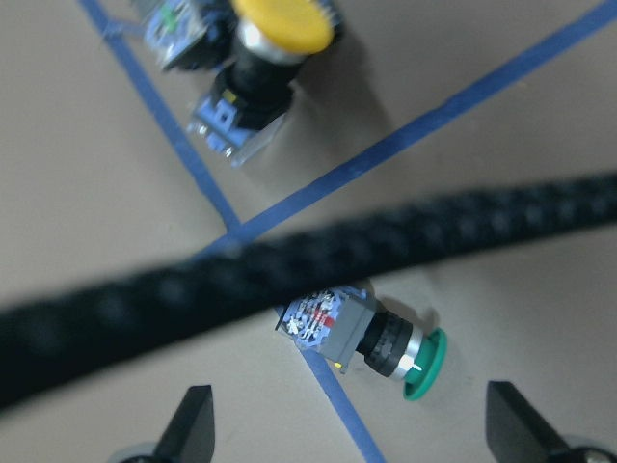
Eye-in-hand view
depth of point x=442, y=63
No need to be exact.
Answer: 22 cm
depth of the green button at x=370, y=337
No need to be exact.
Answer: 21 cm
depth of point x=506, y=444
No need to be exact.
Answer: 13 cm
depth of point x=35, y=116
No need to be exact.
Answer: 24 cm
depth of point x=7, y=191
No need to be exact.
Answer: 25 cm
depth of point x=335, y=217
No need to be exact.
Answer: 23 cm
